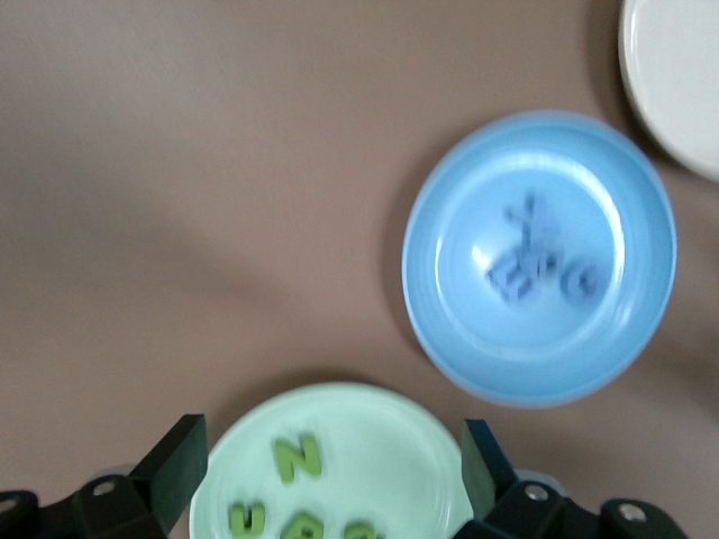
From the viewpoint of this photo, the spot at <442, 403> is 12.9 in away.
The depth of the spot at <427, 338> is 11.4 in.
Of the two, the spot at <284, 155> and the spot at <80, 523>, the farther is the spot at <284, 155>.
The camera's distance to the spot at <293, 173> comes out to 11.6 in.
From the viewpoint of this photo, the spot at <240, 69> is 11.1 in away.
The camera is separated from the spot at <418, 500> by 12.6 in.
